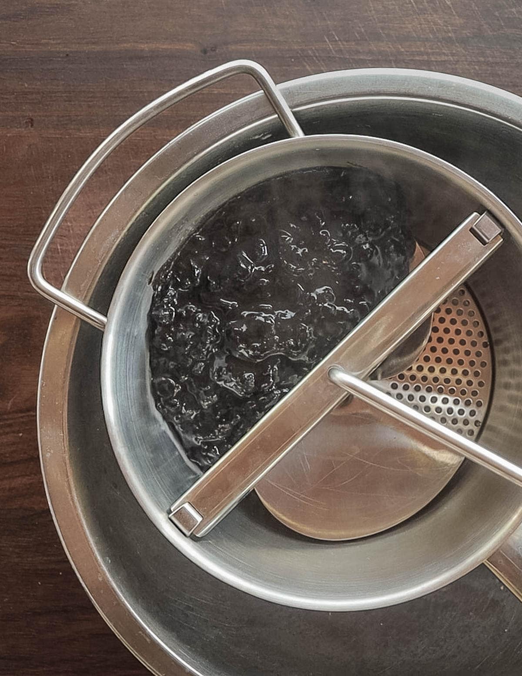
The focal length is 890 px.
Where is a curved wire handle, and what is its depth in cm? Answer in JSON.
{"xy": [113, 145], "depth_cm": 36.7}
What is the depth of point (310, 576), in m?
0.405
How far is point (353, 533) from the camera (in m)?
0.436
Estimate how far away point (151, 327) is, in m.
0.398
